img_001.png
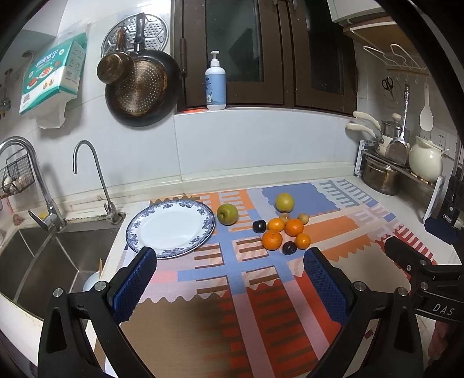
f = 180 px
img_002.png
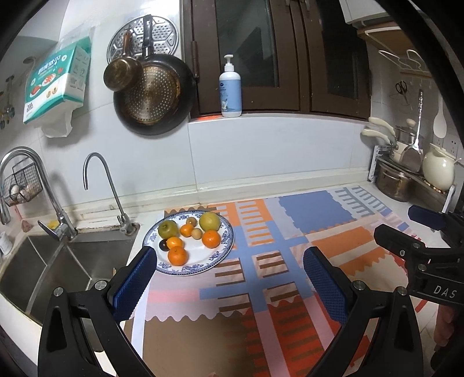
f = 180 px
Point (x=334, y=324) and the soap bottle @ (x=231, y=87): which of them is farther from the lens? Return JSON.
{"value": "soap bottle @ (x=231, y=87)"}
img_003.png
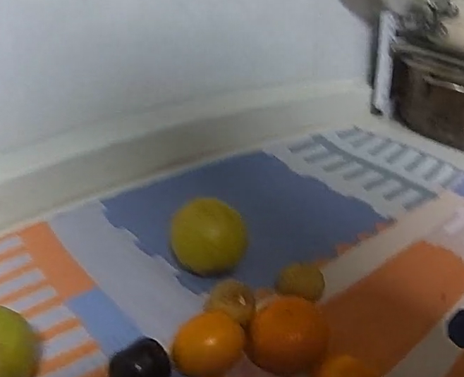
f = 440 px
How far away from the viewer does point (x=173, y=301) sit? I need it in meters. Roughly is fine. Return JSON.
{"value_m": 0.26}
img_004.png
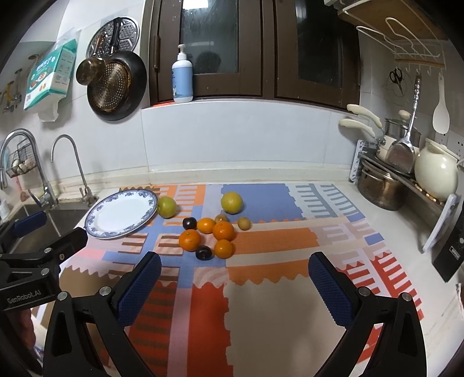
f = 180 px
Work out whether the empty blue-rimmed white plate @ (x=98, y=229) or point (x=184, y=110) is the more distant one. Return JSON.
{"value": "point (x=184, y=110)"}
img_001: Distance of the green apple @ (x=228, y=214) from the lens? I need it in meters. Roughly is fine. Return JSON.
{"value_m": 0.39}
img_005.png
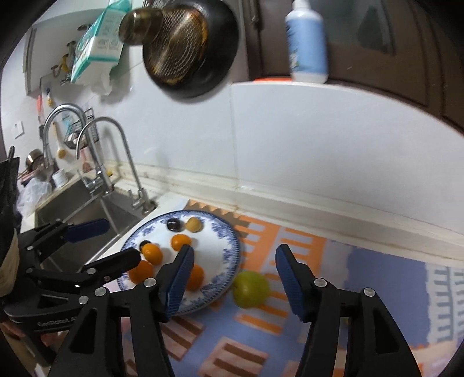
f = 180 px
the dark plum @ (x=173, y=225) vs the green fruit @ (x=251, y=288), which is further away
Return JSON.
{"value": "dark plum"}
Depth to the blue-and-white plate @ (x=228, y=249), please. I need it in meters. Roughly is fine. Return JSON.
{"value_m": 0.27}
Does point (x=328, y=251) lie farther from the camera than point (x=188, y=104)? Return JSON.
{"value": false}
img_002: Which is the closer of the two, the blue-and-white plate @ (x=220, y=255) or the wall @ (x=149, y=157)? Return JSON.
{"value": "blue-and-white plate"}
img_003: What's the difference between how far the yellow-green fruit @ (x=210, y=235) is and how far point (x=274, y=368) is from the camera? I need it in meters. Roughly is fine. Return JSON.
{"value_m": 0.06}
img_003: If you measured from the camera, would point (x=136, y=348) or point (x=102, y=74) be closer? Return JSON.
{"value": "point (x=136, y=348)"}
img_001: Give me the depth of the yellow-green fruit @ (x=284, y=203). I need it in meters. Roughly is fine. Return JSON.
{"value_m": 0.42}
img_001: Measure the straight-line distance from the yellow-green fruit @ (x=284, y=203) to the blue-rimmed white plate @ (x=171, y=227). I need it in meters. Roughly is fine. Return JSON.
{"value_m": 0.28}
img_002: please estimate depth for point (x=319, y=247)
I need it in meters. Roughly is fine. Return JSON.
{"value_m": 0.35}
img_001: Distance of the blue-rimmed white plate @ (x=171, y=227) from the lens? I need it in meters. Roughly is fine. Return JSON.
{"value_m": 0.40}
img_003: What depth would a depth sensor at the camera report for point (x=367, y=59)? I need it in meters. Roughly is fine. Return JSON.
{"value_m": 0.64}
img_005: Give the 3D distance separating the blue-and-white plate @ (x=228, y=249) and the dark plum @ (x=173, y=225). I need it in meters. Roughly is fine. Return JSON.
{"value_m": 0.12}
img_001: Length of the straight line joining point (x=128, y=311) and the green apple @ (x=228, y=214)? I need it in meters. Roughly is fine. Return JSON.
{"value_m": 0.33}
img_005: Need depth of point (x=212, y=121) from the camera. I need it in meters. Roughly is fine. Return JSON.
{"value_m": 0.31}
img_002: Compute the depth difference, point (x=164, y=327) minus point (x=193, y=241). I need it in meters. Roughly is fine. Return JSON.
{"value_m": -0.18}
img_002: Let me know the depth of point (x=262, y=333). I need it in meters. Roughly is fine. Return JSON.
{"value_m": 0.21}
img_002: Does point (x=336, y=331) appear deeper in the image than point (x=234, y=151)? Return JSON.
{"value": false}
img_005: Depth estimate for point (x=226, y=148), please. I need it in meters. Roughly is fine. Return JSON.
{"value_m": 0.33}
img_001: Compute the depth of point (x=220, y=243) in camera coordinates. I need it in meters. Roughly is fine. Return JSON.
{"value_m": 0.36}
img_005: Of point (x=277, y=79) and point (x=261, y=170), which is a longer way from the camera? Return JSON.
{"value": "point (x=261, y=170)"}
